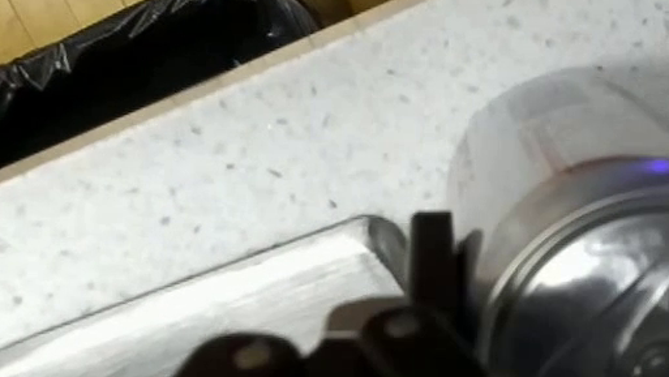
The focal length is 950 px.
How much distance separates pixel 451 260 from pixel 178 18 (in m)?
0.47

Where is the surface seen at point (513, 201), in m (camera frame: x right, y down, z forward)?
(0.029, 0.002, 0.154)

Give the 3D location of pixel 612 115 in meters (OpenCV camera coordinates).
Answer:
(0.053, -0.014, 0.176)

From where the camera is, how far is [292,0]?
58.1 cm

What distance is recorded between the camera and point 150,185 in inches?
9.62

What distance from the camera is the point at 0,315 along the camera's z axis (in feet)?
0.85

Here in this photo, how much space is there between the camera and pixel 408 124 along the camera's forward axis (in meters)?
0.23

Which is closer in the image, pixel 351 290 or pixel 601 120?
pixel 601 120

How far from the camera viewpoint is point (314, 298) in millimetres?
245

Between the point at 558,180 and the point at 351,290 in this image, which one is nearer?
the point at 558,180

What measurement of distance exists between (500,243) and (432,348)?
0.03 metres

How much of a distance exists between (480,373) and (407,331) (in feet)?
0.05

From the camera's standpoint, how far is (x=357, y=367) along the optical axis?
0.12m

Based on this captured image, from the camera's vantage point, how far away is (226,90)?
23.5 cm

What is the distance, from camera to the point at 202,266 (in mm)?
249

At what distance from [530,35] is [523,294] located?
0.10m

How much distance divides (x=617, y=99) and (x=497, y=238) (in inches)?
2.44

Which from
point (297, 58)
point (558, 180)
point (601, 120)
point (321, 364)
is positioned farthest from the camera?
point (297, 58)

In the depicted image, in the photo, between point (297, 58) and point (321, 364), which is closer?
point (321, 364)

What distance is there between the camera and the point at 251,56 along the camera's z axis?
0.61 m

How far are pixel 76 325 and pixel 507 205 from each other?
143mm

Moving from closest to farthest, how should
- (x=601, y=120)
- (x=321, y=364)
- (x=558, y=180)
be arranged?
(x=321, y=364), (x=558, y=180), (x=601, y=120)

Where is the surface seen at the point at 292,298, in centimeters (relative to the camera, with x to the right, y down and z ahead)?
(-1.0, 2.8, 24.6)
